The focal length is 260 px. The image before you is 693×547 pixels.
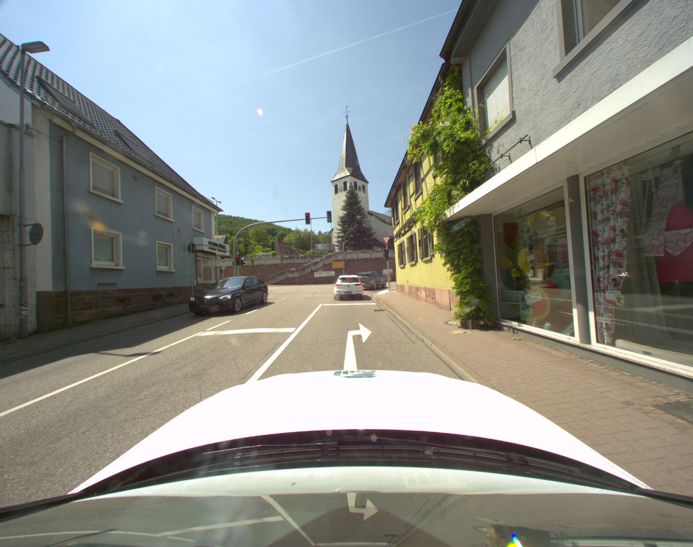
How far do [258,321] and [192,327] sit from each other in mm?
2020

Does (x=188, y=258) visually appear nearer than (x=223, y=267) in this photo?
Yes

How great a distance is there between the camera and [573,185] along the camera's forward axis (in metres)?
3.79

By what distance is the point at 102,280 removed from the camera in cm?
971

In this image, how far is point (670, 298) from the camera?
3765mm

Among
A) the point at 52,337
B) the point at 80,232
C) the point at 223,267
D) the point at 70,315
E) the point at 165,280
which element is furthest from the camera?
the point at 223,267

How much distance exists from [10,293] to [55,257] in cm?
146

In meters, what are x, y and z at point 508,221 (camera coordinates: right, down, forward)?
(3.70, -1.17, 6.11)

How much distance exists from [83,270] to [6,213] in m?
2.52

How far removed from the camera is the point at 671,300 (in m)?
3.75

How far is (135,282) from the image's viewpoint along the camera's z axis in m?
11.3

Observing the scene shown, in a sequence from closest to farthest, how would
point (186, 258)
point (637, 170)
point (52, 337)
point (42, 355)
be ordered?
point (637, 170)
point (42, 355)
point (52, 337)
point (186, 258)

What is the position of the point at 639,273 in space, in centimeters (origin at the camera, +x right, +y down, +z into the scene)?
(419, 2, 377)

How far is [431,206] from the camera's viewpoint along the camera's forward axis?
6798mm

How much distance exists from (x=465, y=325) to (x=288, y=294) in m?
16.2

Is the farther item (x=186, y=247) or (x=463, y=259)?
(x=186, y=247)

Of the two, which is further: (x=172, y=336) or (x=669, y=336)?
(x=172, y=336)

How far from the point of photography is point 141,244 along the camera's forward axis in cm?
1181

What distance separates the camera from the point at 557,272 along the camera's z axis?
4.58 m

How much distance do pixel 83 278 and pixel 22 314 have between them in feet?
6.86

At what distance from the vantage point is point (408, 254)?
14.1 m

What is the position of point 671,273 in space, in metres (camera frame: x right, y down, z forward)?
(3.97, 0.02, 3.22)

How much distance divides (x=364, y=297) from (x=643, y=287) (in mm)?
12829
